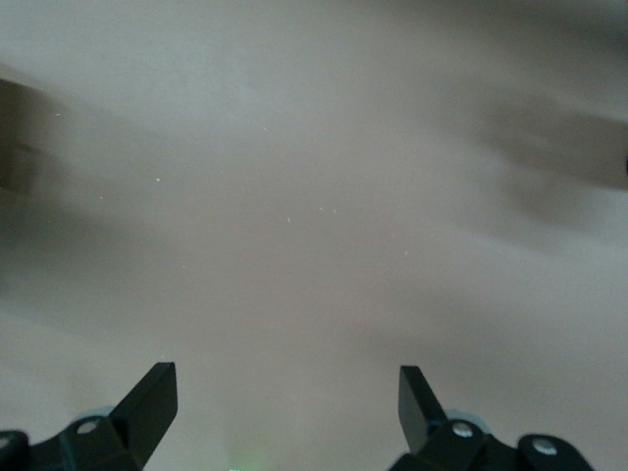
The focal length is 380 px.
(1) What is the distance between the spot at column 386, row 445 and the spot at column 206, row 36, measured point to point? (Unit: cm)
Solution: About 73.5 cm
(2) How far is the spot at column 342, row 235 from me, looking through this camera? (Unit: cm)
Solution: About 60.4 cm
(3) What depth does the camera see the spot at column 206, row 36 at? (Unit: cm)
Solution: About 56.6 cm
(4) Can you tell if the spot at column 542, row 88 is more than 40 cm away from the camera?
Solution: Yes
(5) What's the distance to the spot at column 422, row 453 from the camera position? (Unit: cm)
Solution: About 10.0 cm
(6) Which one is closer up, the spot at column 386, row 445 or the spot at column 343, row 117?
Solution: The spot at column 343, row 117
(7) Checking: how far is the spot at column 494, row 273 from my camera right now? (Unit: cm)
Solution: About 59.8 cm
